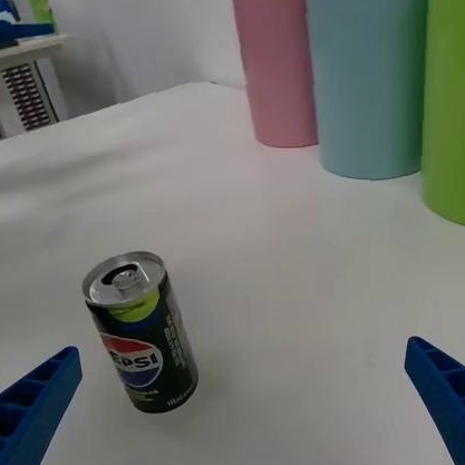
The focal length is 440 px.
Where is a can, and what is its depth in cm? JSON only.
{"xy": [144, 333], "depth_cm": 26.3}
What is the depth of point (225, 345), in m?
0.35
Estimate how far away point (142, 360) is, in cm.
27.2
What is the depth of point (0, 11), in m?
2.37
